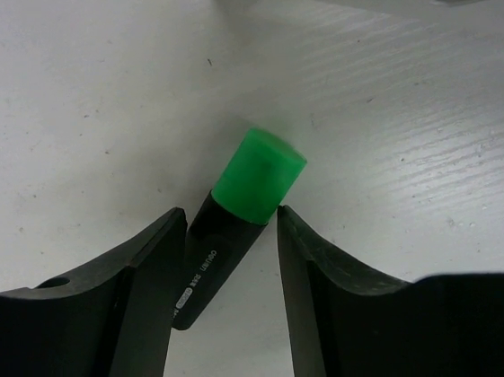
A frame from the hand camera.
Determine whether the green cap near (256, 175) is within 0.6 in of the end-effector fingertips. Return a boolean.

False

